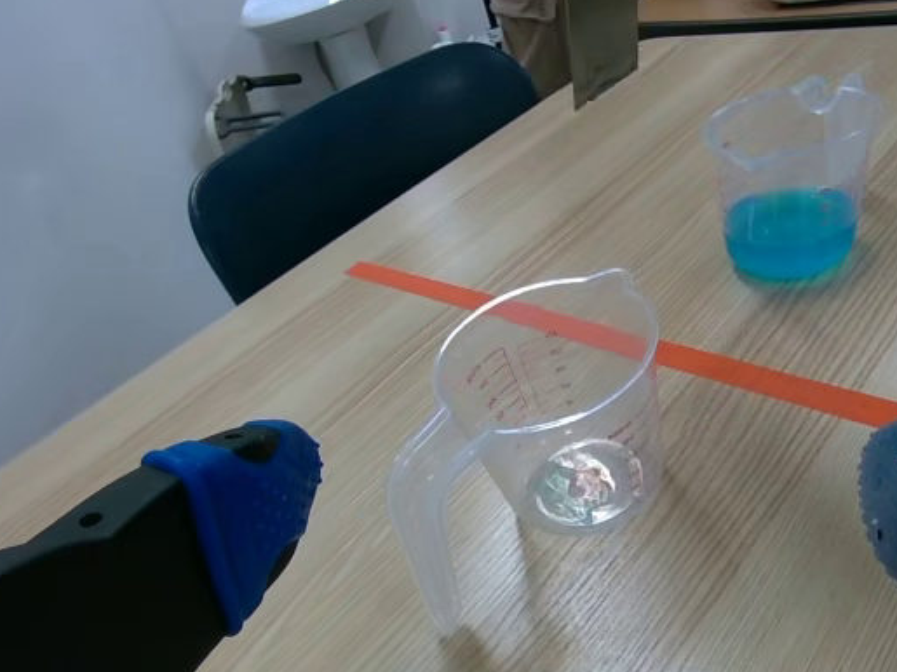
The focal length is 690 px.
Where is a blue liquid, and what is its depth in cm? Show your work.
Position in the image: (784, 234)
Endpoints: (725, 235), (854, 235)
Span in the image = 854 - 725 = 129 px
True span ≈ 7.2 cm
Depth = focal length * true span / span in the image = 690 * 7.2 / 129 = 38.5 cm
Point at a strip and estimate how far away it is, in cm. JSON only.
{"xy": [842, 403], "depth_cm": 32.9}
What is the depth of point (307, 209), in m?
0.683
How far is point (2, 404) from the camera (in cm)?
123.1
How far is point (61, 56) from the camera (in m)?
1.701
